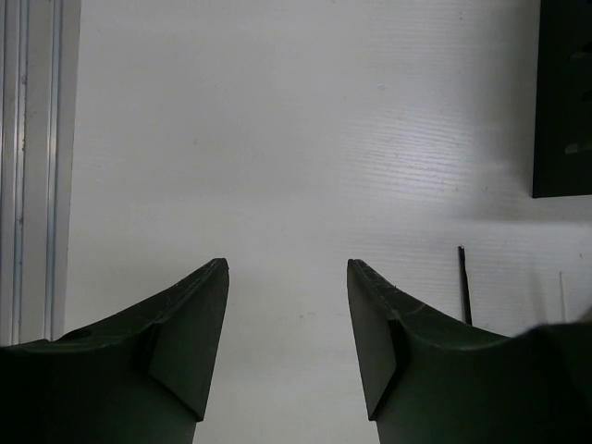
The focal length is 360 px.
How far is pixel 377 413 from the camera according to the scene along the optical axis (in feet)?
0.302

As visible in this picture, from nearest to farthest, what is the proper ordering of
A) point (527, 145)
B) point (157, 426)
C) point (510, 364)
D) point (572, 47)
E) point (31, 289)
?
point (510, 364), point (157, 426), point (572, 47), point (527, 145), point (31, 289)

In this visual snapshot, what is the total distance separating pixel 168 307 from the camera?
0.093 meters

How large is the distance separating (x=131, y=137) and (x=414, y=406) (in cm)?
29.6

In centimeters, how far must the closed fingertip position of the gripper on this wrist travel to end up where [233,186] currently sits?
15.8

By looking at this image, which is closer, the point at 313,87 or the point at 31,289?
the point at 313,87

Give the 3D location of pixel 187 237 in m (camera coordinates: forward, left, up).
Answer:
(0.295, 0.091, -0.008)

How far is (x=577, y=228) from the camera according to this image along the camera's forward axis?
0.283m

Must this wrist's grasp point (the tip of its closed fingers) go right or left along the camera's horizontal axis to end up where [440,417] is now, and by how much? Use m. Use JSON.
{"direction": "right", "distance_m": 0.029}

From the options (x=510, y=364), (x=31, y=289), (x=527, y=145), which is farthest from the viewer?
(x=31, y=289)

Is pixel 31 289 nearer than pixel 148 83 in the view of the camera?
No

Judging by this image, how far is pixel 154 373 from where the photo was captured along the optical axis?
0.076m

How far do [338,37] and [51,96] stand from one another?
9.82 inches

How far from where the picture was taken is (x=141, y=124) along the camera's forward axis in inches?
11.54

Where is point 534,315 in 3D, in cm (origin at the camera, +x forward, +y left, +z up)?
(28.7, -18.9, -7.1)

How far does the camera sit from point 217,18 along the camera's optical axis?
288mm

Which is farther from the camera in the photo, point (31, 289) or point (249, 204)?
point (31, 289)

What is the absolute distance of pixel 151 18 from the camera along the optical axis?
290mm

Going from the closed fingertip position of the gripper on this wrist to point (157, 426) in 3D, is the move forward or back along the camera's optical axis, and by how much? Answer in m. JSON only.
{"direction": "back", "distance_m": 0.070}

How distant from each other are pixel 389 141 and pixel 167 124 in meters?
0.179

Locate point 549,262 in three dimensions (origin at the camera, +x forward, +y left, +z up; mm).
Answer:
(285, -200, -28)

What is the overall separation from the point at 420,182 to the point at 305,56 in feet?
0.444

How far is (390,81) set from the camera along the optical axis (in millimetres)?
285

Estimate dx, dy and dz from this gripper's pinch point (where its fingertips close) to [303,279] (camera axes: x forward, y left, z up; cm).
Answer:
(14.3, -1.0, -2.6)

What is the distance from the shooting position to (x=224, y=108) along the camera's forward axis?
0.952ft

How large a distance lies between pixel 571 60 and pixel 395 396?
0.912 ft

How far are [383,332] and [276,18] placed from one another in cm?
28.0
